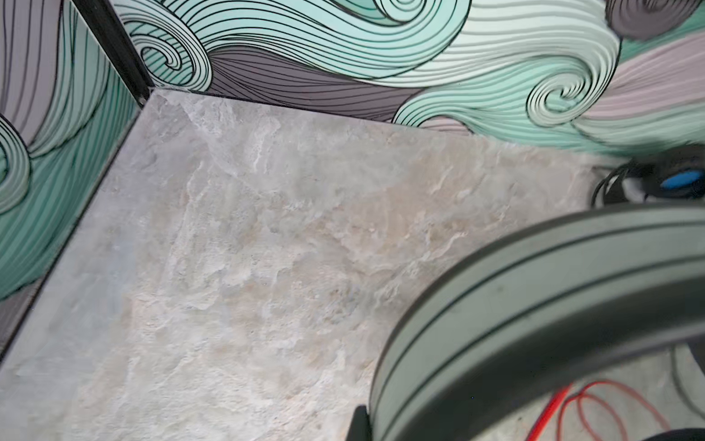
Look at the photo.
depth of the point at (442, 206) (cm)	48
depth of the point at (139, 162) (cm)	49
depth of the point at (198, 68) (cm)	57
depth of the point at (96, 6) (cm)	48
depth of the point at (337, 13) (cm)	46
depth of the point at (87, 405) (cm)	33
